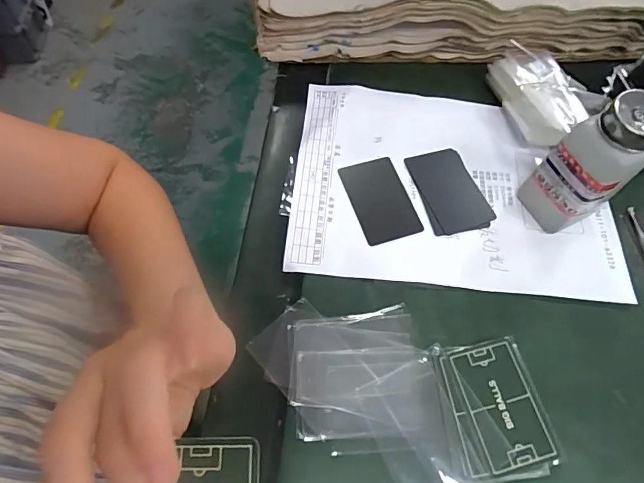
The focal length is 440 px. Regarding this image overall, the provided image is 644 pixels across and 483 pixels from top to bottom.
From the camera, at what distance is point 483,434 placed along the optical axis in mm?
310

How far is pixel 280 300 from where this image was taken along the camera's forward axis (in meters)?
0.37

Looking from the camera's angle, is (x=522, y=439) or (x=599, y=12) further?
(x=599, y=12)

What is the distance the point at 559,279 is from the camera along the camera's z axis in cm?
37.1

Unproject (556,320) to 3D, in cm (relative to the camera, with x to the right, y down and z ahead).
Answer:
(19.1, 6.4, 35.3)

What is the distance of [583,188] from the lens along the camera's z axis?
1.096 feet

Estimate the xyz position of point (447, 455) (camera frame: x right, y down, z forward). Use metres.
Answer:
(0.086, 0.146, 0.305)

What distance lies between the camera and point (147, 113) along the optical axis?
1454mm

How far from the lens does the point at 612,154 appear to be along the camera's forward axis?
308 mm

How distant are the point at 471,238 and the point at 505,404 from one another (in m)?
0.14

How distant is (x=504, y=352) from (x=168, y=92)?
1456mm

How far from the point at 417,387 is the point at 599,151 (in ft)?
0.71

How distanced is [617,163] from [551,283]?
0.11 metres

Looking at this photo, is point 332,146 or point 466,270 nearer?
point 466,270

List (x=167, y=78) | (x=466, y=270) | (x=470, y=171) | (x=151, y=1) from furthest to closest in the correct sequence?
(x=151, y=1)
(x=167, y=78)
(x=470, y=171)
(x=466, y=270)

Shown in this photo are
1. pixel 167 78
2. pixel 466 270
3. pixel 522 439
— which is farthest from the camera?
pixel 167 78

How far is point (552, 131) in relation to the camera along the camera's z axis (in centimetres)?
41.3

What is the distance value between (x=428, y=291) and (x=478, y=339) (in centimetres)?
5.3

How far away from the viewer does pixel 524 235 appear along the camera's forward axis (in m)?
0.39

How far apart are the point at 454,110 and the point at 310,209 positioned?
0.20m

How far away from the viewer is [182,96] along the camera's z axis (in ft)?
4.86

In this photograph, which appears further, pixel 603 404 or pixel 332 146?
pixel 332 146

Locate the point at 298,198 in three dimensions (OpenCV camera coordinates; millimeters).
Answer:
(-21, -40, 393)
